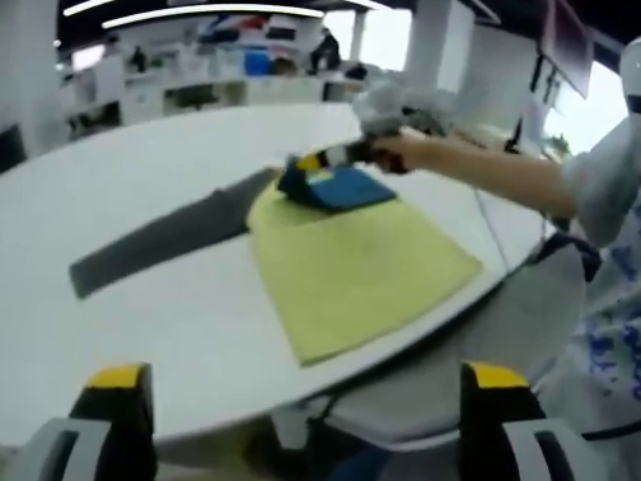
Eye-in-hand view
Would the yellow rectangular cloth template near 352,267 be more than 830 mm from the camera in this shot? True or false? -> False.
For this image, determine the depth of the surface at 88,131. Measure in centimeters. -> 281.0 cm.
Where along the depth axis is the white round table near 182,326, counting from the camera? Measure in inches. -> 11.1 in.
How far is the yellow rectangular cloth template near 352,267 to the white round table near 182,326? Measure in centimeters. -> 24.8 cm.
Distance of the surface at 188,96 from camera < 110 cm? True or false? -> False.
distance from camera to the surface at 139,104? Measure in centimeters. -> 172.7 cm.
